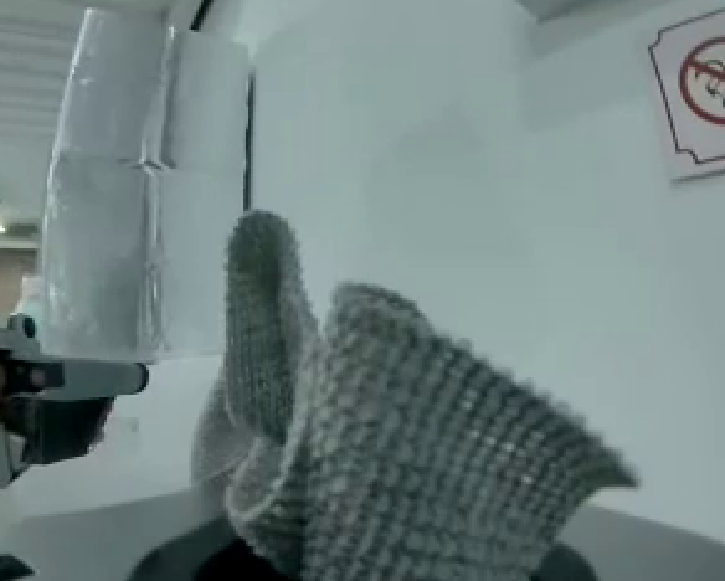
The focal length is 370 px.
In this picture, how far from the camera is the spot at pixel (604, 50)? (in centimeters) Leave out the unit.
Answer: 23.0
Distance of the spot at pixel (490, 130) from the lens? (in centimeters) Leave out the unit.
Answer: 32.0
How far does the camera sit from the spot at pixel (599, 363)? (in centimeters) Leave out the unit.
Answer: 24.8
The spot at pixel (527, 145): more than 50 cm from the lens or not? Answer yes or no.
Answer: No.
